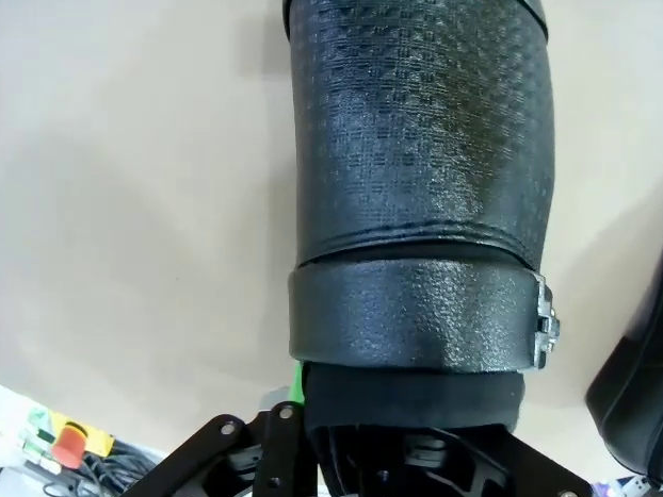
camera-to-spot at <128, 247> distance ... 163 millimetres.
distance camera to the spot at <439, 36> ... 80 millimetres.
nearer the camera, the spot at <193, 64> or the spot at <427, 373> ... The spot at <427, 373>.
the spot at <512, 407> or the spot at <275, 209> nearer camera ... The spot at <512, 407>.
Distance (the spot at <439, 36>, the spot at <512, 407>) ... 90 millimetres.
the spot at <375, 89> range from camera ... 82 millimetres.
